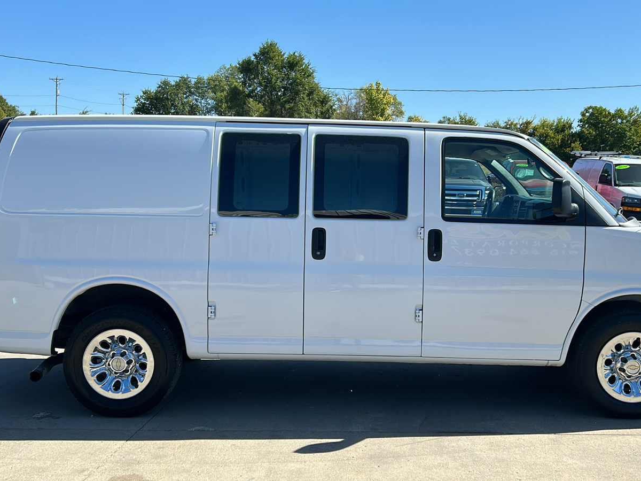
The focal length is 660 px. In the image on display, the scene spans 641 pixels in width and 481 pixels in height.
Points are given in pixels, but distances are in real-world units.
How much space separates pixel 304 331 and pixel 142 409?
4.41ft

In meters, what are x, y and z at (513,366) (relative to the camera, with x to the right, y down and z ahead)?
(1.90, 1.25, 6.46)

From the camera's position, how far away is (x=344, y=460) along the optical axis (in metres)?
4.22

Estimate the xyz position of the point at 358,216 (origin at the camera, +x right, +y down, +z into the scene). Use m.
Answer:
(0.27, -0.17, 4.81)

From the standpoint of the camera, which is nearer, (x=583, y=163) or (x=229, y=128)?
(x=229, y=128)

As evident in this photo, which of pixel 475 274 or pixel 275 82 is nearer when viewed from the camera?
pixel 475 274

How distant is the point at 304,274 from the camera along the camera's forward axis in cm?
479

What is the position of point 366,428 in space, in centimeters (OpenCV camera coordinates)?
(33, 136, 477)

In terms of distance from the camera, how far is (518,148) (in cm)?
496

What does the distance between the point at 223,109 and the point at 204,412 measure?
72188 mm

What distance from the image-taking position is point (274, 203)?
4.86 metres

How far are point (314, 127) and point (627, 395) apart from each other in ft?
10.1

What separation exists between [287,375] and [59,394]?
194 cm

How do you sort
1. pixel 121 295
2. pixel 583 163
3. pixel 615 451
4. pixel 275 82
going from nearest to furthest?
pixel 615 451 < pixel 121 295 < pixel 583 163 < pixel 275 82

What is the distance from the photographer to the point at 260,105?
5887cm

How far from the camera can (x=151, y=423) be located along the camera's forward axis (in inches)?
193

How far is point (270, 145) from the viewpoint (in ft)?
16.2

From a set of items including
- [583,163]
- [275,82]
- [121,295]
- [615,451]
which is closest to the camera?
[615,451]

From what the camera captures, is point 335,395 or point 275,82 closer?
point 335,395

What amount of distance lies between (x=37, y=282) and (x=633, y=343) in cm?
441

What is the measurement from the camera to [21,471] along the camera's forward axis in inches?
160

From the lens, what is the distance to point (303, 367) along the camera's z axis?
643cm

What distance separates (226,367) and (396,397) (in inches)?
70.9
